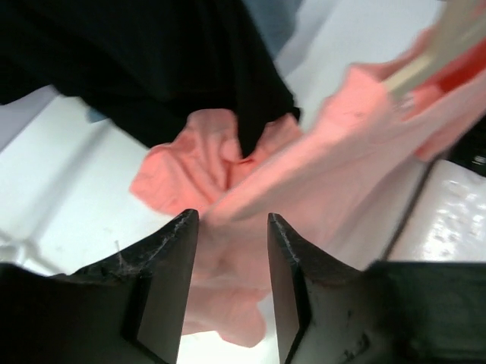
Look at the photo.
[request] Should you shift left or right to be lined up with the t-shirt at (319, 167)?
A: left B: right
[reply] B
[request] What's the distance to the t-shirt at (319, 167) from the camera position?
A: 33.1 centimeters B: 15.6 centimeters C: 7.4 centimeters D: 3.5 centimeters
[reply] B
